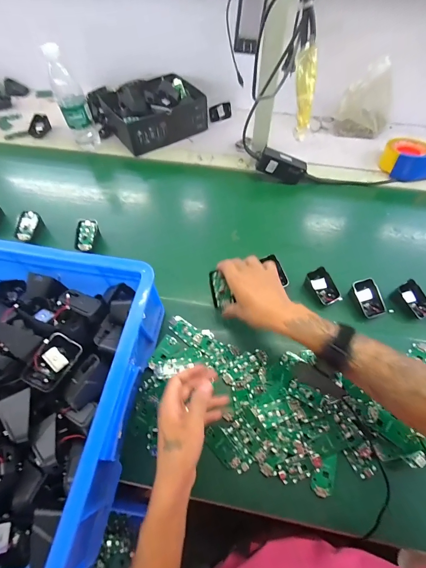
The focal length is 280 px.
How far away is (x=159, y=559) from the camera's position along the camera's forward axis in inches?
11.67

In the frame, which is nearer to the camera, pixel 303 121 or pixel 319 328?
pixel 303 121

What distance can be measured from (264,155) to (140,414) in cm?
59.8

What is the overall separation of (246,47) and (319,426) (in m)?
0.660

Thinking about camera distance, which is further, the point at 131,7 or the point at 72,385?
the point at 131,7

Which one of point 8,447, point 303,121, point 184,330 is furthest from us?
point 184,330

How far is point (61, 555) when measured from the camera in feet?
0.896

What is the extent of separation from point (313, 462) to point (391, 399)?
17.1cm

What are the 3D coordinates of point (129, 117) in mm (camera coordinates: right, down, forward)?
(-216, -429, 732)

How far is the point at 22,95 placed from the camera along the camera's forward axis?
0.966 metres

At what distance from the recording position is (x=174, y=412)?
1.147 feet

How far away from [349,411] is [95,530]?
1.282 ft

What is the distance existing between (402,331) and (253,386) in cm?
29.2

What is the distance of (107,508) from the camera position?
39.4cm

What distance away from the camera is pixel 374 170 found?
0.747 m

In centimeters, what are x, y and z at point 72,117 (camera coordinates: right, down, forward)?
(-35.5, -42.0, 71.5)

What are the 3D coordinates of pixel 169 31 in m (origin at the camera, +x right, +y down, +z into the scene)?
(-0.129, -0.744, 0.836)

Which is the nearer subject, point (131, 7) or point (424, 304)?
point (424, 304)

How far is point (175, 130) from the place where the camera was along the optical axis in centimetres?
78.0

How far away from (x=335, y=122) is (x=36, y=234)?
862 millimetres

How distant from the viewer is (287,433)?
431 mm

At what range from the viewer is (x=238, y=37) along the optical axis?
1.681 ft

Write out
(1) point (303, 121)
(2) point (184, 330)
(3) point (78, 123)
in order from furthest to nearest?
(3) point (78, 123)
(2) point (184, 330)
(1) point (303, 121)
